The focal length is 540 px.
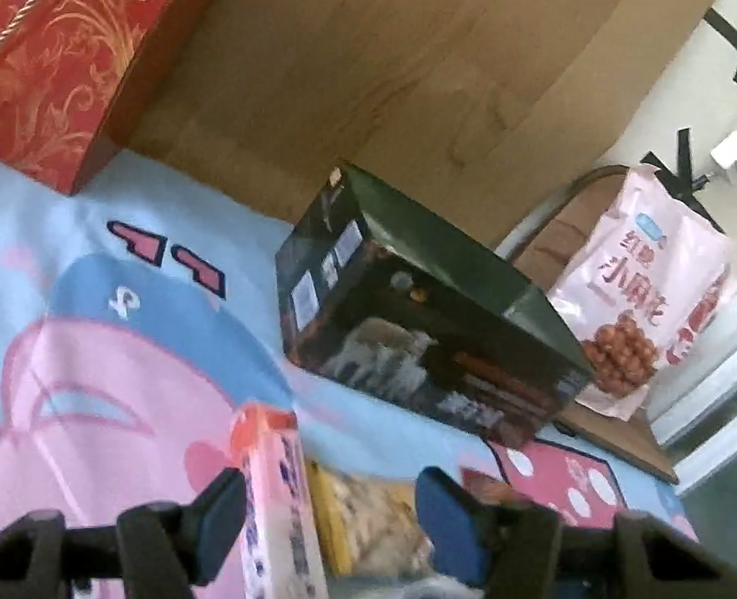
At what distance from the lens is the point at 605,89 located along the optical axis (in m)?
0.409

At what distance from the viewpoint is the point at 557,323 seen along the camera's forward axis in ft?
1.265

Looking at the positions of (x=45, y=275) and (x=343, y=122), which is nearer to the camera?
(x=45, y=275)

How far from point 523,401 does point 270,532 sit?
214 millimetres

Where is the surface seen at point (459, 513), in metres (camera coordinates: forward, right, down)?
(0.104, 0.019, 0.044)

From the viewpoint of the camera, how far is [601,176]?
48.9cm

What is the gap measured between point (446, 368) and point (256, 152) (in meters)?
0.229

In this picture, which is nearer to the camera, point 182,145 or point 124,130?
point 124,130

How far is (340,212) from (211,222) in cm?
9.5

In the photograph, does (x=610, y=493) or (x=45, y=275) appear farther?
(x=610, y=493)

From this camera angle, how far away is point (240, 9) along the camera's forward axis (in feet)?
1.100

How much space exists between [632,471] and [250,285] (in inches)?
17.26

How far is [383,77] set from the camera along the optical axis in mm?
389

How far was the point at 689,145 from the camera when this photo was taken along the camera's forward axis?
0.486 meters

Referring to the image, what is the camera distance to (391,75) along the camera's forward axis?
0.389 metres

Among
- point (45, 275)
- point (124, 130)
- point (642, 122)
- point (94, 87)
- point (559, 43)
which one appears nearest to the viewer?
point (45, 275)

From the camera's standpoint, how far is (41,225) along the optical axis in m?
0.234

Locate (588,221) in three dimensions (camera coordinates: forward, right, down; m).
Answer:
(0.502, 0.219, -0.081)

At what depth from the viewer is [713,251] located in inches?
18.87

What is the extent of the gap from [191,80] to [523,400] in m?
0.326

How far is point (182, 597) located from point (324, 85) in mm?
384

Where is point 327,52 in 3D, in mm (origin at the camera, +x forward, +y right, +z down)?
(369, -28, -185)

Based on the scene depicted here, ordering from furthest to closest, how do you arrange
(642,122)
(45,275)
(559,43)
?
(642,122), (559,43), (45,275)
